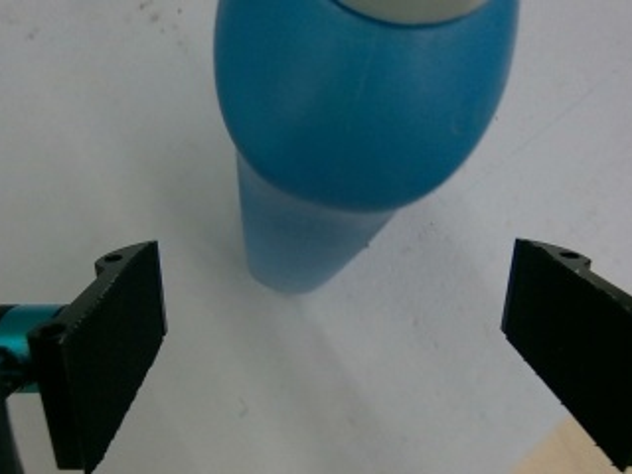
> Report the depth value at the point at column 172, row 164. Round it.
0.22 meters
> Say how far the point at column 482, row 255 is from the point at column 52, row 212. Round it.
0.23 meters
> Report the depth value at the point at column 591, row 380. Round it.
0.08 meters
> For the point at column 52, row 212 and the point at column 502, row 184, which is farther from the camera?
the point at column 502, row 184
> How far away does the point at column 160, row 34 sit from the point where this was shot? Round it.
0.24 meters
